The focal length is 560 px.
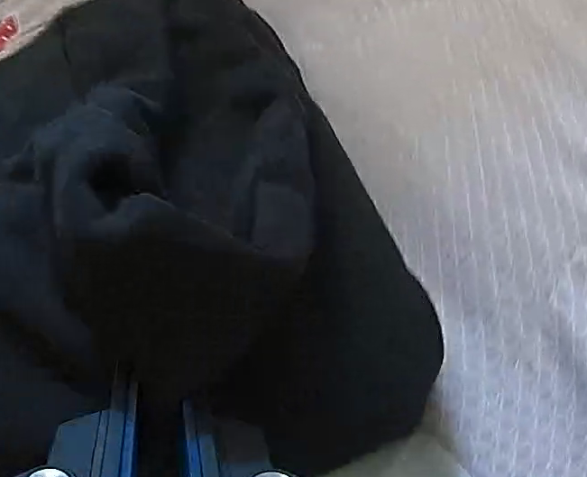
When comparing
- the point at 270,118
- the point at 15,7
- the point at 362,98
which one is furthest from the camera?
the point at 15,7

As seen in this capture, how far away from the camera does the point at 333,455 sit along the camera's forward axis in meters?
0.126

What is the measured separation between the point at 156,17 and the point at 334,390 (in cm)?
15.0

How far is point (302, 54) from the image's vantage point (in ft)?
0.708

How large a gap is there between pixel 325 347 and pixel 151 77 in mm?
104

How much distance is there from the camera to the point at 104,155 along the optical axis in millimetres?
133

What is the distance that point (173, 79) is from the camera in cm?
16.9

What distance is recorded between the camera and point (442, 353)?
12.7cm

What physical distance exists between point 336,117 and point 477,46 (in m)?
0.059

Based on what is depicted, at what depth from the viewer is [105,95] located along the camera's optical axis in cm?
16.5

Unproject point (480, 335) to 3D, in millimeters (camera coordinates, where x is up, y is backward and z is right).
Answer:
(-24, -137, 49)

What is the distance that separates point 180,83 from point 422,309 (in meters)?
0.103

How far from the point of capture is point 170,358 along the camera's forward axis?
11.0cm

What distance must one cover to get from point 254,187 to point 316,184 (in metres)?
0.018

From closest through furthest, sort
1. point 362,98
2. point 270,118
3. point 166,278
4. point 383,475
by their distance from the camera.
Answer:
point 166,278
point 383,475
point 270,118
point 362,98

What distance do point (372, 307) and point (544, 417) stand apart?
0.172 feet

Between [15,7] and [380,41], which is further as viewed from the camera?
[15,7]

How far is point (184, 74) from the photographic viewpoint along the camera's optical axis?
17.3 cm

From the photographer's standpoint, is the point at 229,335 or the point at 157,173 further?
the point at 157,173

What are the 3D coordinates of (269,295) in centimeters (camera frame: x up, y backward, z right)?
(-1.1, -10.9, -0.5)

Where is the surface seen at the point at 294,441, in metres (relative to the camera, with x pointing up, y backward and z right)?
(-0.046, -0.121, 0.002)

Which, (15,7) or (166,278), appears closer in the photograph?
(166,278)

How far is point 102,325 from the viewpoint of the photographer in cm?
11.6
